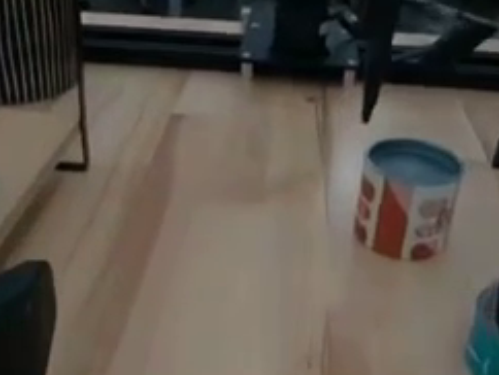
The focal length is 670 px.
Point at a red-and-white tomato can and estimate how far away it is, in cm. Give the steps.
Location: (413, 178)
Opposite edges: (391, 257), (421, 141)
Size in pixels = √((421 - 391)² + (257 - 141)²) = 120 px
Physical size ≈ 8.0 cm
Depth = focal length × physical size / size in pixels = 670 × 8.0 / 120 = 44.7 cm
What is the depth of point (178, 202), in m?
0.486
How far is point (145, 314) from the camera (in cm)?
38.1
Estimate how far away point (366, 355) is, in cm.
36.0
